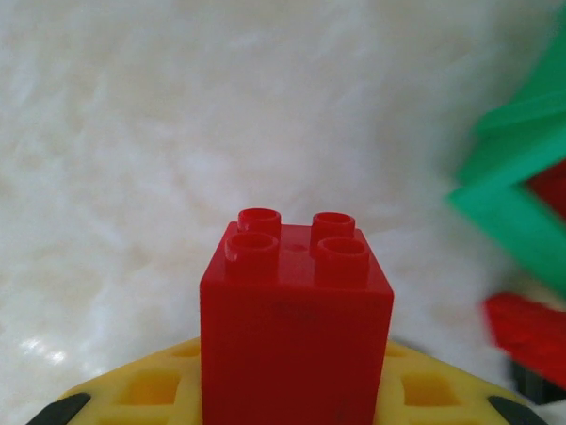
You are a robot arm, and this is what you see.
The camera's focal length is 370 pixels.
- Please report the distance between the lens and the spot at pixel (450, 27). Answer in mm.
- Approx. 213 mm.
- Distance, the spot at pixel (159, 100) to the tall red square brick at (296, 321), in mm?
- Approx. 162 mm.
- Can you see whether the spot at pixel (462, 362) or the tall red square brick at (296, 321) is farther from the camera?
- The spot at pixel (462, 362).
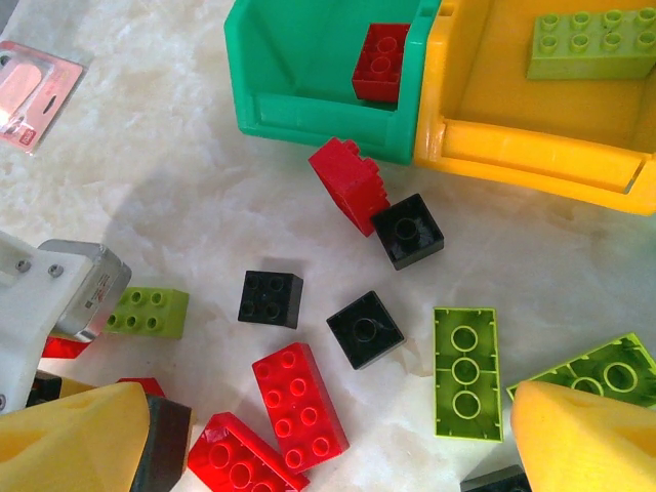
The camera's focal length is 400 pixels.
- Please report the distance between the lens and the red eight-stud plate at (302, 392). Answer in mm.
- Approx. 219 mm.
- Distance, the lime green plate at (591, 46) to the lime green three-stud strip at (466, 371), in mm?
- Approx. 196 mm.
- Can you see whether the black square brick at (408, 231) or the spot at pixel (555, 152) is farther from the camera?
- The black square brick at (408, 231).
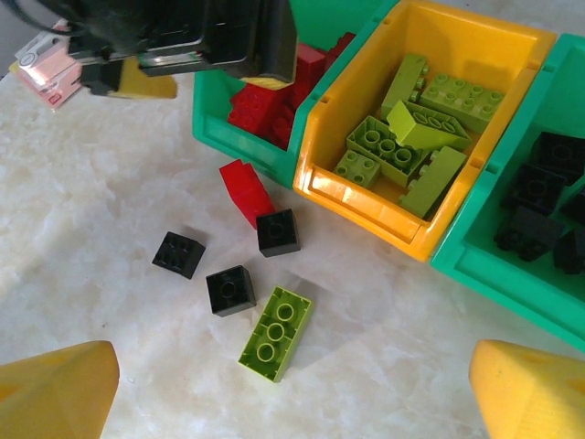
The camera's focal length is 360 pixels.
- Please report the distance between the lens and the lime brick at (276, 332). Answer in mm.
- Approx. 275 mm.
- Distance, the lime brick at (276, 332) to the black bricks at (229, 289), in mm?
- Approx. 50 mm.
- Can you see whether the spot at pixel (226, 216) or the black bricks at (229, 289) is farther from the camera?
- The spot at pixel (226, 216).
